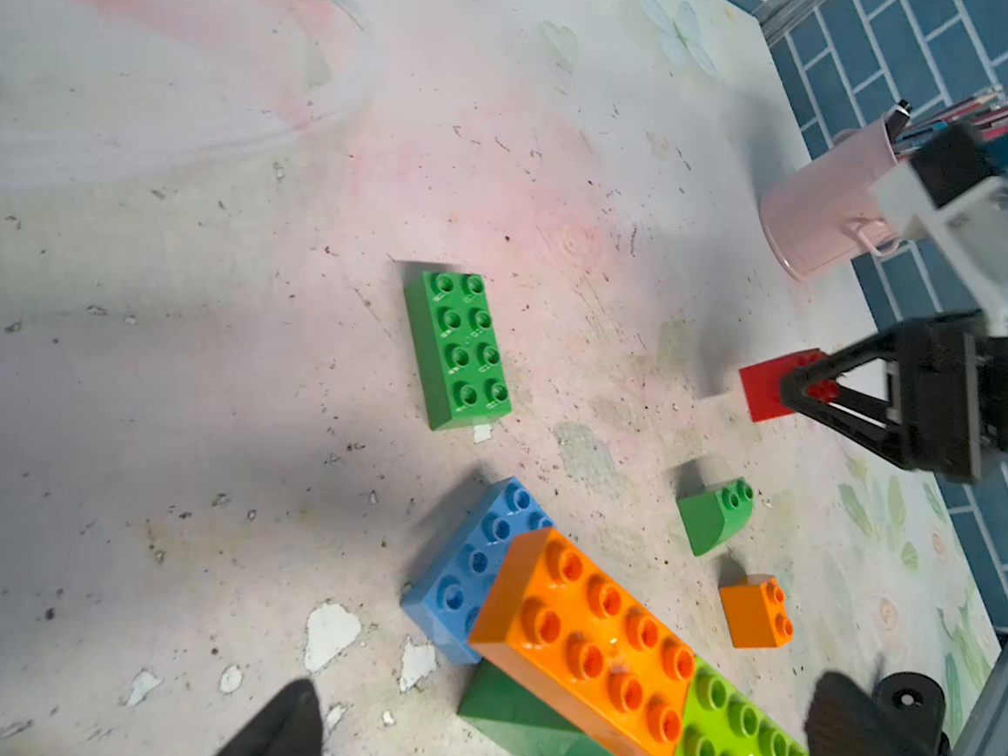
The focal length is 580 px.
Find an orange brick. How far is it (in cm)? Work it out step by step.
Pixel: (564, 631)
Edges: (498, 576), (681, 718)
Size in the image = √((681 − 498)² + (718 − 576)²) = 232 px
Actual size ≈ 6.4 cm
Depth = focal length × actual size / size in the image = 580 × 6.4 / 232 = 16.0 cm
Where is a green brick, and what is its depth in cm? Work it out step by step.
Pixel: (460, 363)
Edges: (442, 273), (472, 424)
Size in the image = √((472 − 442)² + (424 − 273)²) = 154 px
Actual size ≈ 6.5 cm
Depth = focal length × actual size / size in the image = 580 × 6.5 / 154 = 24.5 cm
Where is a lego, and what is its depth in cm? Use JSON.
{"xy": [442, 603], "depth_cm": 21.1}
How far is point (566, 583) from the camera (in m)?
0.154
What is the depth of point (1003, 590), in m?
0.631
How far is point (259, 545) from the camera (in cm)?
20.0
